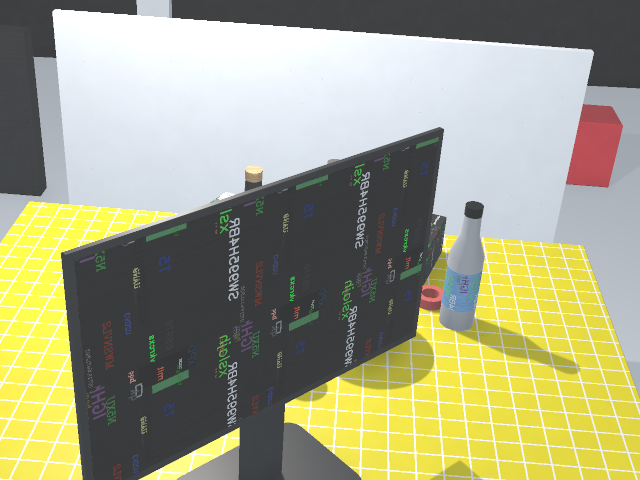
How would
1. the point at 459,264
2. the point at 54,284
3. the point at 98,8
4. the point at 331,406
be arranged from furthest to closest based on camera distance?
the point at 98,8, the point at 54,284, the point at 459,264, the point at 331,406

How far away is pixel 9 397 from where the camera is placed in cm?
139.0

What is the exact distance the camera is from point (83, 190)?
2.213 m

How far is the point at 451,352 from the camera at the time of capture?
1552 mm

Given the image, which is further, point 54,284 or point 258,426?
point 54,284

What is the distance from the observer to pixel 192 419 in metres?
1.088

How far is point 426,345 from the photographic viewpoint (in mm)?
1564

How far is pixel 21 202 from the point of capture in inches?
141.60

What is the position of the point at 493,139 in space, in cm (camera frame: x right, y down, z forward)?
(39.0, -22.6, 208.6)

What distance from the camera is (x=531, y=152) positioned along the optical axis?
2.097 m

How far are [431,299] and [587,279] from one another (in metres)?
0.340

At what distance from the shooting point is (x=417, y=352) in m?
1.546

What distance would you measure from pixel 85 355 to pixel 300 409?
20.99 inches

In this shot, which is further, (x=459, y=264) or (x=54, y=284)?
(x=54, y=284)

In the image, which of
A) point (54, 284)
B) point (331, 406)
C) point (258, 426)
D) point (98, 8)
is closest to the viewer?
point (258, 426)

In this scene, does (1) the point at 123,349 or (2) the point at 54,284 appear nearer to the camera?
(1) the point at 123,349

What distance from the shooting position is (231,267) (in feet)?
3.357

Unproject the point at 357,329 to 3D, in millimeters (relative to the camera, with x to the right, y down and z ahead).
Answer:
(50, 119, 1236)

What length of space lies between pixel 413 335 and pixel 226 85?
931mm

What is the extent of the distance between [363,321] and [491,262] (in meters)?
0.640

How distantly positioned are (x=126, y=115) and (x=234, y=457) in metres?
1.053

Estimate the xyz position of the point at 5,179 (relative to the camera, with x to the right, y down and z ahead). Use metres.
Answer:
(-1.226, -0.236, 3.614)

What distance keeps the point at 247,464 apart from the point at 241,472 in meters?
0.027
